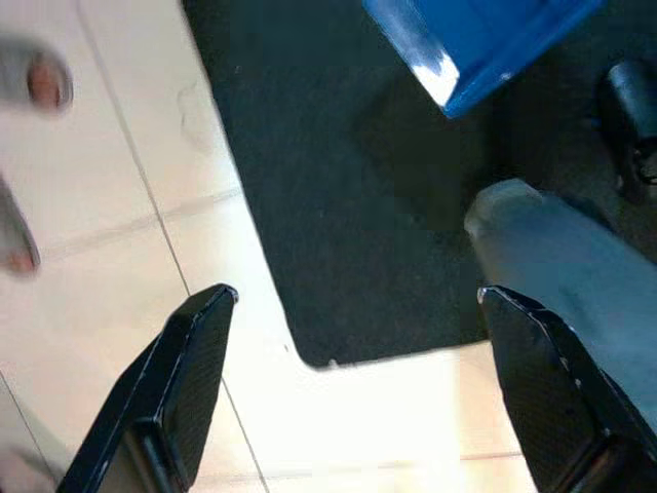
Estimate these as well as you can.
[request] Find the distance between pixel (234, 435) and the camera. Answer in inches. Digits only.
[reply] 33.2
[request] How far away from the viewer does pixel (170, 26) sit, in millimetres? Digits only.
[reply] 669
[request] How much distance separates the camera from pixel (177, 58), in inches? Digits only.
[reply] 26.7
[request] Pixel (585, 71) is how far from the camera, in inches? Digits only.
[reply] 20.8
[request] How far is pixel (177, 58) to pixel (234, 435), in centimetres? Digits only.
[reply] 71.4
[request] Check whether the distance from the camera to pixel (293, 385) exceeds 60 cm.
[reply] yes
